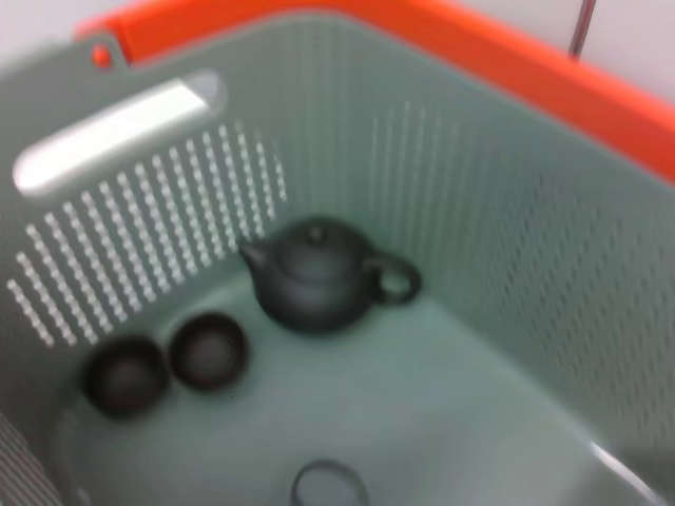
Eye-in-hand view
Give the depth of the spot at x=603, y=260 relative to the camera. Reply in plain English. The spot at x=603, y=260 has a depth from the camera of 0.291 meters.
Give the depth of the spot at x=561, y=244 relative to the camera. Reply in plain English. The spot at x=561, y=244 has a depth from the camera of 0.305 meters.
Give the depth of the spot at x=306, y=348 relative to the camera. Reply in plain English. The spot at x=306, y=348 has a depth from the camera of 0.396 meters.
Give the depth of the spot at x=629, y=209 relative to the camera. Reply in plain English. The spot at x=629, y=209 has a depth from the camera of 0.268 meters.
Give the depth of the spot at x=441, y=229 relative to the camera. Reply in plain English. The spot at x=441, y=229 has a depth from the camera of 0.368 meters.
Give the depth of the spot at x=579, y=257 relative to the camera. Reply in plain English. The spot at x=579, y=257 has a depth from the camera of 0.302 meters.
